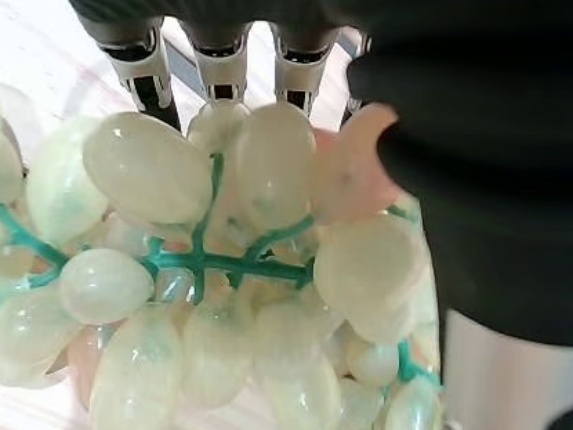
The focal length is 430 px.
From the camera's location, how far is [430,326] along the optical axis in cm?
11.8

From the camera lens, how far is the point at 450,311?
6.7cm

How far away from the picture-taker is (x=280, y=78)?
0.155 m

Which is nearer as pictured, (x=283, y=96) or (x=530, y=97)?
(x=530, y=97)

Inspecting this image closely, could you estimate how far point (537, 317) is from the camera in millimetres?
60

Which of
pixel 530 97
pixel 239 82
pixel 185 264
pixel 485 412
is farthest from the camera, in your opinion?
pixel 239 82

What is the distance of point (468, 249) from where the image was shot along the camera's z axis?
0.195 feet

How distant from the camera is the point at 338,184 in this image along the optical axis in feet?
0.303

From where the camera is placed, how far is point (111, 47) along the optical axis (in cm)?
10.3

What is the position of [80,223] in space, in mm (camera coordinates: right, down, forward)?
(-49, 2, 101)

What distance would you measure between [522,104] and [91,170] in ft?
0.254

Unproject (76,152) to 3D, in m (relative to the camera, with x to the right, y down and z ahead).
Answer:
(-0.051, -0.015, 0.103)

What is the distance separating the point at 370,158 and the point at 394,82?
0.036m

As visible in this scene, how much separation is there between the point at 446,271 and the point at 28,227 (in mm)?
99

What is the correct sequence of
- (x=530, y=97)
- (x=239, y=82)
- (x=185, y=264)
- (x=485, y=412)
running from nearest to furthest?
(x=530, y=97) < (x=485, y=412) < (x=185, y=264) < (x=239, y=82)

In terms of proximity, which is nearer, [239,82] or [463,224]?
[463,224]

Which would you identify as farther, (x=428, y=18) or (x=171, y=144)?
(x=171, y=144)

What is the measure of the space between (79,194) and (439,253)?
0.081 metres

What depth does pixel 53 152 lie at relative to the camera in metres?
0.109

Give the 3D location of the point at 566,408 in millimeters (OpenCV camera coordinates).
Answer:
(43, 30, 67)

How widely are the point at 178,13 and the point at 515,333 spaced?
0.078 meters

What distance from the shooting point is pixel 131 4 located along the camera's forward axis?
0.079 meters
